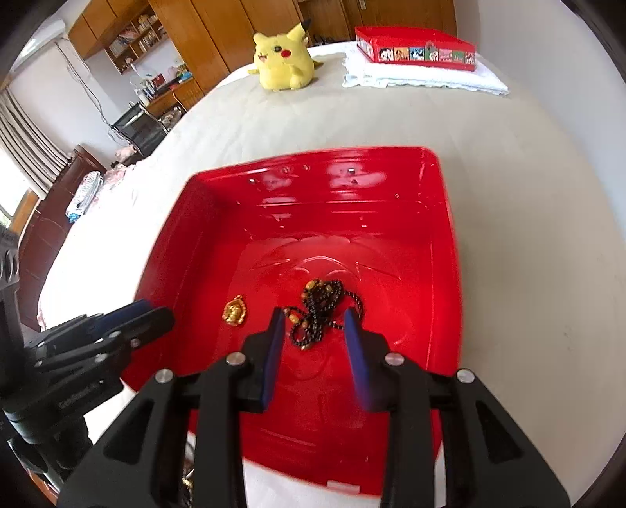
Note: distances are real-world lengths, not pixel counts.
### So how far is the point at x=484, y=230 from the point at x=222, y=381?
0.232 m

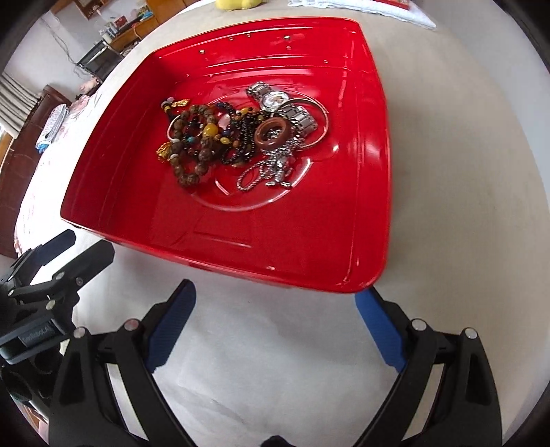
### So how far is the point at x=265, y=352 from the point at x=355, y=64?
0.266 m

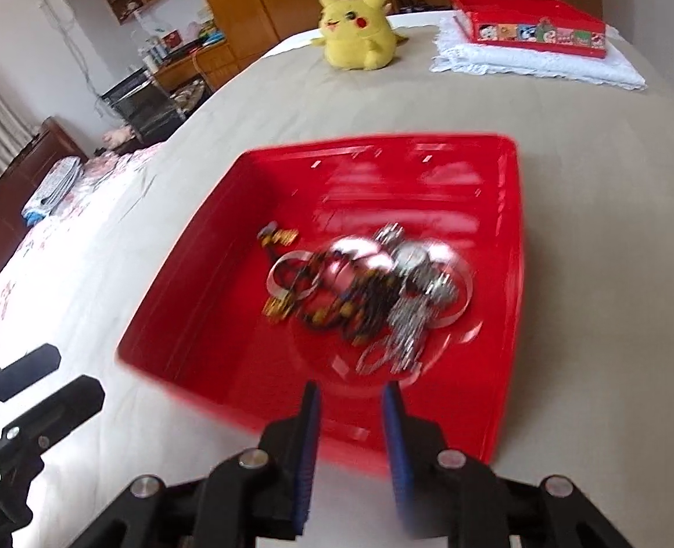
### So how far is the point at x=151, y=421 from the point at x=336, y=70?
0.629 m

